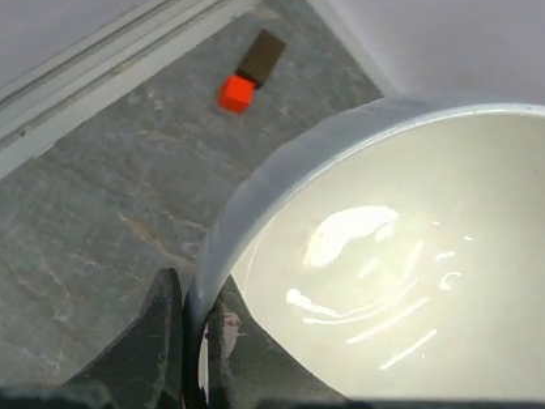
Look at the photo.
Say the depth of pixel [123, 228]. Approximately 48.8 centimetres.
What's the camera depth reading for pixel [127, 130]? Approximately 51.1 centimetres.
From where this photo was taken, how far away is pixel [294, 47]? Approximately 62.6 centimetres.
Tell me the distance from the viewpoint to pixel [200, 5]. Approximately 60.3 centimetres.
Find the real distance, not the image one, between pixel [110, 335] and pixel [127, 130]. Approximately 18.6 centimetres.
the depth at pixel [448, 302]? Approximately 18.1 centimetres.
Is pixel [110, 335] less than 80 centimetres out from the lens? Yes.
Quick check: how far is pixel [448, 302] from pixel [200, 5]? Approximately 50.4 centimetres.
